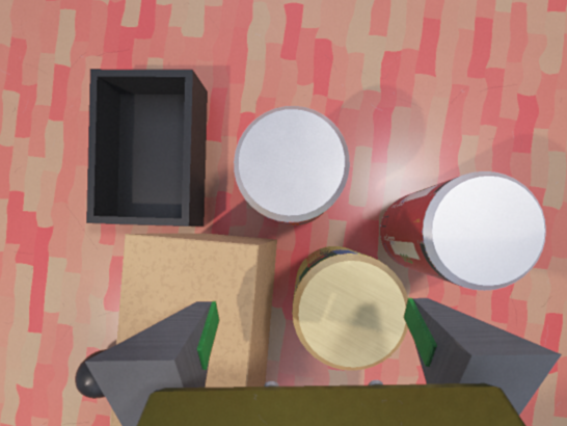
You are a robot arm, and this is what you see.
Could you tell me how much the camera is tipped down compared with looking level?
~85 degrees

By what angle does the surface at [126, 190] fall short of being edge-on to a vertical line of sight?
~90 degrees

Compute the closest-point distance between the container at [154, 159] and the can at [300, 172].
~2.1 inches

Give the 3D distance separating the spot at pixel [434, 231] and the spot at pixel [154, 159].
~10.3 inches

